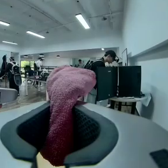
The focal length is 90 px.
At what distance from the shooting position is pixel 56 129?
0.094 meters

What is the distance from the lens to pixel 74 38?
4.473 metres

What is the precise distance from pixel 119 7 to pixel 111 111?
11.445 feet

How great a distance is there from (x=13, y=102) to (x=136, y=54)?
3760 mm

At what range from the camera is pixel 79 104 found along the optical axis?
108 millimetres

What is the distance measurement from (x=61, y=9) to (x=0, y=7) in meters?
2.519

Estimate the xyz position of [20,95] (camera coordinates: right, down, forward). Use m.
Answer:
(-2.460, 0.605, 3.056)

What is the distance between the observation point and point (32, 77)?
3.089m

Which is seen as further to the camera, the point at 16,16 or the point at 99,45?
the point at 99,45

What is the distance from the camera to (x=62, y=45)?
181.27 inches

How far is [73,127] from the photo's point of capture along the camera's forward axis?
0.342 ft

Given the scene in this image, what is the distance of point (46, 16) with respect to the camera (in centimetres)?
270.0

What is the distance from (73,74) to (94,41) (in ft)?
15.712

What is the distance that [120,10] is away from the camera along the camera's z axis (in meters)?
2.424

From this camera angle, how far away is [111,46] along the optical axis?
13.831ft

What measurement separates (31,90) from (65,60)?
252.7cm

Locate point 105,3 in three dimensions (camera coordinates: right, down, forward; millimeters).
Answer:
(878, -2526, 2177)

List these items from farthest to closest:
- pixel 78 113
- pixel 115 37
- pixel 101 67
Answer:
pixel 115 37 → pixel 101 67 → pixel 78 113

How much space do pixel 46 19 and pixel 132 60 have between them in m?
3.939

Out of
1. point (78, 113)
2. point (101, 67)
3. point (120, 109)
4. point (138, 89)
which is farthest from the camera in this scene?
point (120, 109)

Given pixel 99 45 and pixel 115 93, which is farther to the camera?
pixel 99 45

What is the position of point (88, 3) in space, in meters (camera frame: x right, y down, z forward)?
(0.301, -2.580, 2.152)

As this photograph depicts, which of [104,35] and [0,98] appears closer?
[0,98]
